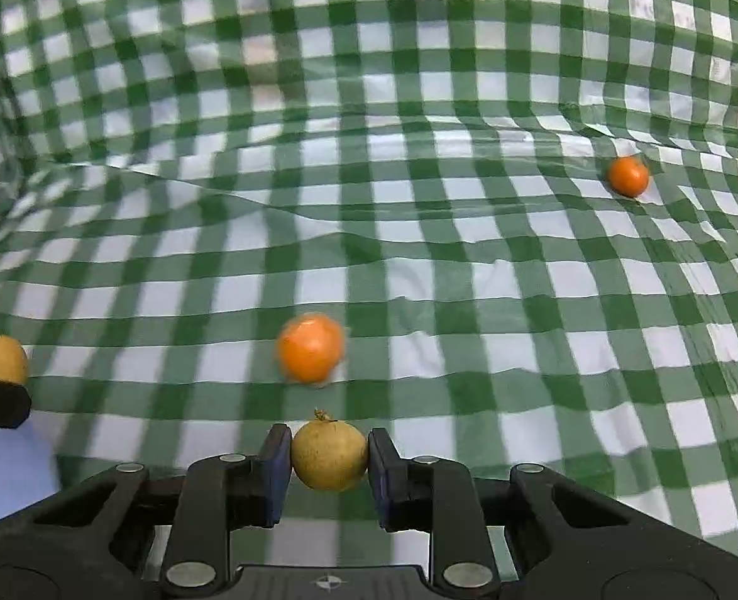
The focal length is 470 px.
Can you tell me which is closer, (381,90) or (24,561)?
(24,561)

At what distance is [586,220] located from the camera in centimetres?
34.9

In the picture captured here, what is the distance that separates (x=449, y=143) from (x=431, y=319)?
0.652ft

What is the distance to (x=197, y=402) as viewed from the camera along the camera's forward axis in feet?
0.857

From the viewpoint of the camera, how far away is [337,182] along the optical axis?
1.310 feet

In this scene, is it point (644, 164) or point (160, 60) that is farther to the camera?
point (160, 60)

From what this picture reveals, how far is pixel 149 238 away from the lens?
360 mm

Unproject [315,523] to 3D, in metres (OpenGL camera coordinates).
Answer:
(-0.025, -0.109, -0.210)

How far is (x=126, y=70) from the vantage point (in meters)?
0.434

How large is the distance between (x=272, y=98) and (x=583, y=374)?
408 mm

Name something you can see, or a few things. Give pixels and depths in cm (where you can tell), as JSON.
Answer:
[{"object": "green-and-white checked tablecloth", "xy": [460, 297], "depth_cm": 30.1}, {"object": "blurred orange tangerine", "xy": [310, 348], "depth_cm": 25.1}, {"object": "smaller orange fruit", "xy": [628, 176], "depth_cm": 36.5}, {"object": "stem stub", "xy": [323, 417]}]

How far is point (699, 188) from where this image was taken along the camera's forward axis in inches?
15.02

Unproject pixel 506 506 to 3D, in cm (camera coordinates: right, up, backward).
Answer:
(3.0, -4.3, -9.0)

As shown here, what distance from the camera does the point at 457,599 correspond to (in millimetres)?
52

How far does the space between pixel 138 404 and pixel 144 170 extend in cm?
26.8

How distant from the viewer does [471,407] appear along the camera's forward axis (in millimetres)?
252

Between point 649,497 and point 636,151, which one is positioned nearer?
point 649,497

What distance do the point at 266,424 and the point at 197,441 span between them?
41mm
